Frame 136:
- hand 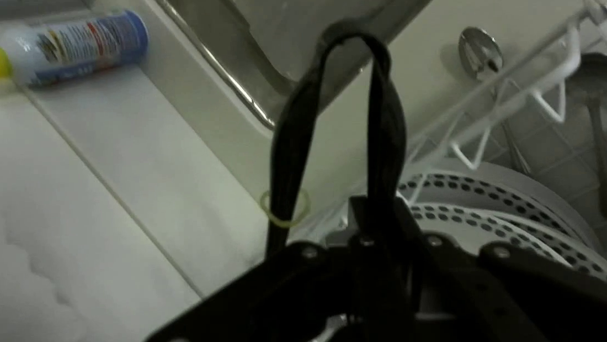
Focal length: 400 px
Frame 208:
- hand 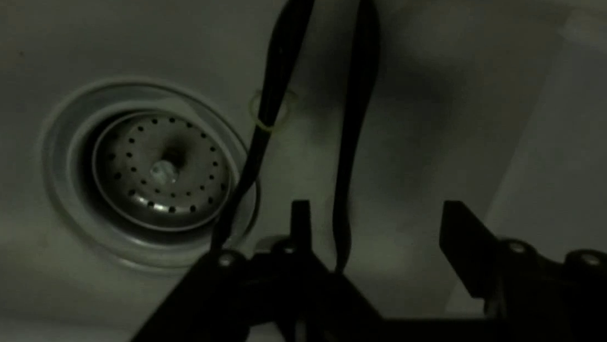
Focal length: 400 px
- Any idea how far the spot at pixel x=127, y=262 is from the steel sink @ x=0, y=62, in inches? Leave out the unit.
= 4.8
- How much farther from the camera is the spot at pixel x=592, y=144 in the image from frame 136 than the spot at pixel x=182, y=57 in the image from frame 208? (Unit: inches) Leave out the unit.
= 6.1
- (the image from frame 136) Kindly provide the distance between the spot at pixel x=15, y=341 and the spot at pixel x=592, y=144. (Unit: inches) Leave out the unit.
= 20.3
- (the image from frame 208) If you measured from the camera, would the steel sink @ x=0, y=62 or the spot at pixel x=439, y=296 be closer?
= steel sink @ x=0, y=62
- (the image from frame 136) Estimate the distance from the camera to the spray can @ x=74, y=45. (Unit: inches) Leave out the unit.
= 17.9
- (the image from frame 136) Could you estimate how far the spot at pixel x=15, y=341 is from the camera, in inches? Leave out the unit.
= 13.3
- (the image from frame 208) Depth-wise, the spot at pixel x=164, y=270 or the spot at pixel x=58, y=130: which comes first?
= spot at pixel x=58, y=130
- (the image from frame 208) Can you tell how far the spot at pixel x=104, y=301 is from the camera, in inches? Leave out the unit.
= 9.9
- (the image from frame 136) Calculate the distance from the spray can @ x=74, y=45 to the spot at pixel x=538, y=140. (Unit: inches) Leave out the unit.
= 19.2
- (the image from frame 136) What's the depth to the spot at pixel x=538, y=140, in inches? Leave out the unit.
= 14.3
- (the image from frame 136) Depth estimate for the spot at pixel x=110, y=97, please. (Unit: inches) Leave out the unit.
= 19.8
